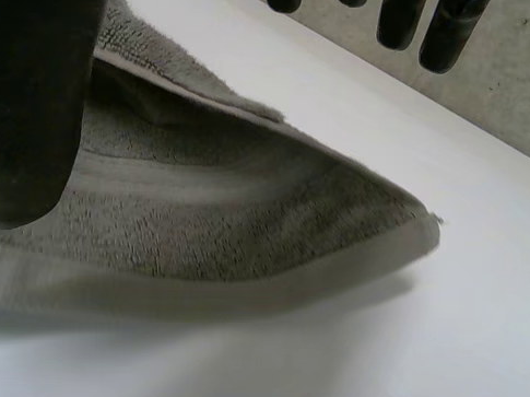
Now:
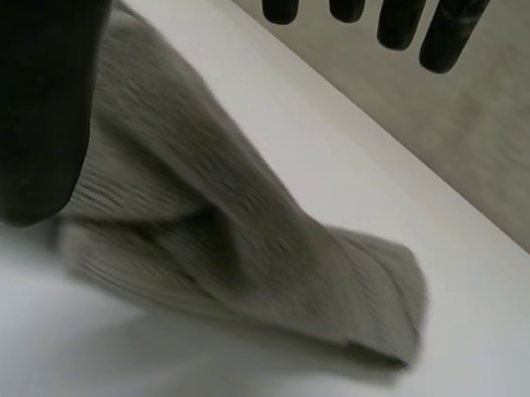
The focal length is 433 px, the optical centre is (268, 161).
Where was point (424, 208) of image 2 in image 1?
[432, 133]
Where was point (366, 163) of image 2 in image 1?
[368, 100]
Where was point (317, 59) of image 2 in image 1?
[303, 13]
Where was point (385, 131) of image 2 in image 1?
[381, 71]
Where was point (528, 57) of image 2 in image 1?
out of view
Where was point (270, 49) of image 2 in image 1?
[255, 11]
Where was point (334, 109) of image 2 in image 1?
[329, 57]
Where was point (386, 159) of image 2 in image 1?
[387, 95]
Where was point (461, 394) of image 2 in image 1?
[493, 283]
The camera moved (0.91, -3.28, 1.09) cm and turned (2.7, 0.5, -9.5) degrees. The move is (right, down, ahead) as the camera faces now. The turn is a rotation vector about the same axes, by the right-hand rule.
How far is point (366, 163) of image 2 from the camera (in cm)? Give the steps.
Match in image 1: (368, 100)
Lens distortion: small
Corrected for the turn = (368, 100) rotated by (-2.7, -0.5, 9.5) degrees = (371, 138)
Shift in y = 138 − 163 = -25 px
Pixels from centre = 138 − 161 = -23 px
Depth = (focal length × move down − pixels from centre × move ahead) / shift = (433 × (-3.28) − (-23) × 1.09) / (-25) = (-1420.24 − (-25.07)) / (-25) = -1395.17 / (-25) = 55.8 cm
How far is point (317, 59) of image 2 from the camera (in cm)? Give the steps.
Match in image 1: (303, 13)
Lens distortion: small
Corrected for the turn = (303, 13) rotated by (-2.7, -0.5, 9.5) degrees = (321, 43)
Shift in y = 43 − 59 = -16 px
Pixels from centre = 43 − 161 = -118 px
Depth = (focal length × move down − pixels from centre × move ahead) / shift = (433 × (-3.28) − (-118) × 1.09) / (-16) = (-1420.24 − (-128.62)) / (-16) = -1291.62 / (-16) = 80.7 cm
